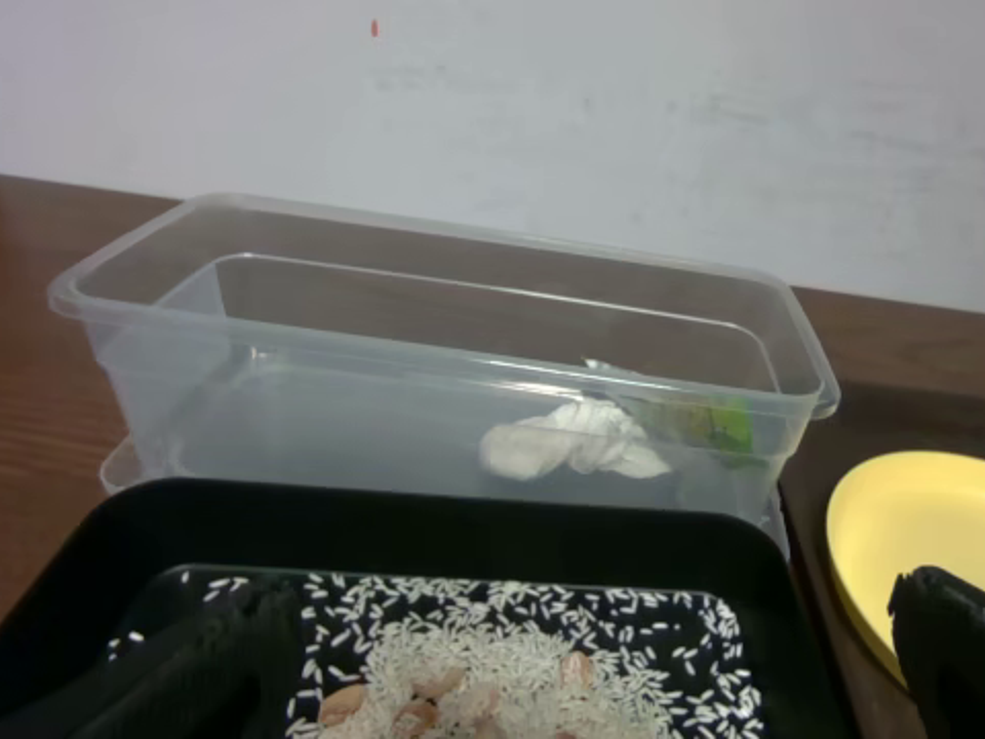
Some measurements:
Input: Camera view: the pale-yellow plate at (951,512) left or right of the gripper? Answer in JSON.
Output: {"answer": "right"}
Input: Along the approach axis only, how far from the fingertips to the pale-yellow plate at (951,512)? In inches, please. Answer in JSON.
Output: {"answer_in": 9}
